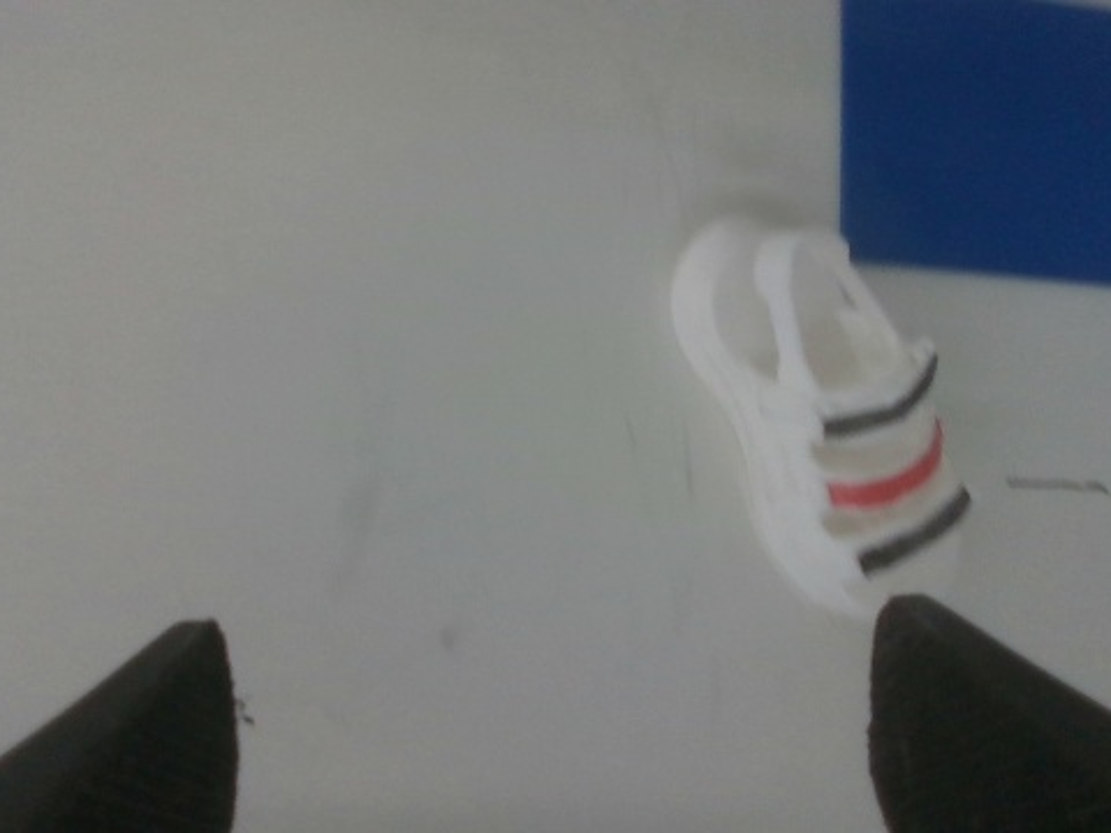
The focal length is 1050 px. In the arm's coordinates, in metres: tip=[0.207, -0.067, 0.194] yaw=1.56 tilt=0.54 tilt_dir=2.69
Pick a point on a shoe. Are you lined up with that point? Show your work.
Shoe: at (829, 429)
Spot straight below the gripper: (396, 595)
Error right in the picture ~ 0.116 m
Error up in the picture ~ 0.040 m
Picture right, in the arm's axes = (cos(yaw), sin(yaw)) = (cos(1.56), sin(1.56)) = (0.011, 1.000)
Picture up, in the arm's axes = (-sin(yaw), cos(yaw)) = (-1.000, 0.011)
Move = error right * picture right + error up * picture up = 0.116 * (0.011, 1.000) + 0.040 * (-1.000, 0.011) = (-0.039, 0.116) m
Goal = tip + move = (0.207, -0.067) + (-0.039, 0.116) = (0.168, 0.049) m
Length of the move = sqrt((-0.039)**2 + 0.116**2) = 0.122 m
Lined up (within 0.02 m)? 0.122 >= 0.02, so no
